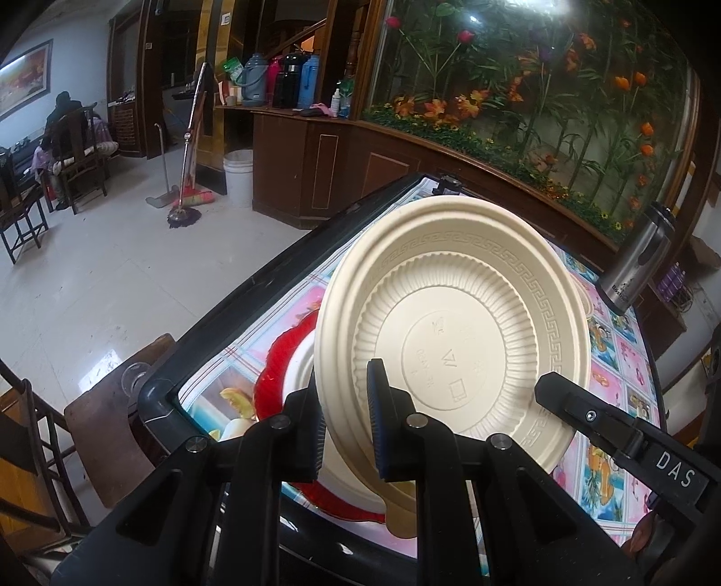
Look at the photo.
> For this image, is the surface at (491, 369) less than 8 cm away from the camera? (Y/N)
N.
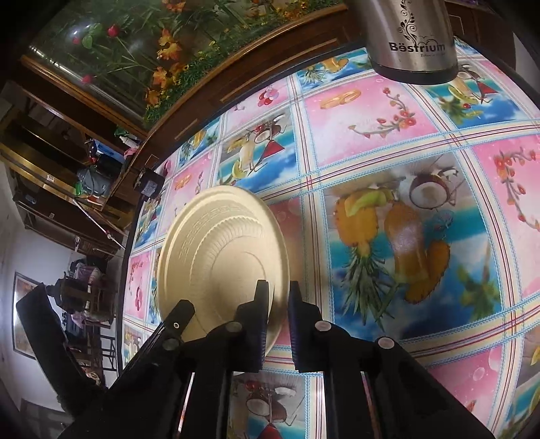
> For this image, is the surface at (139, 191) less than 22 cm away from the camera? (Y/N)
N.
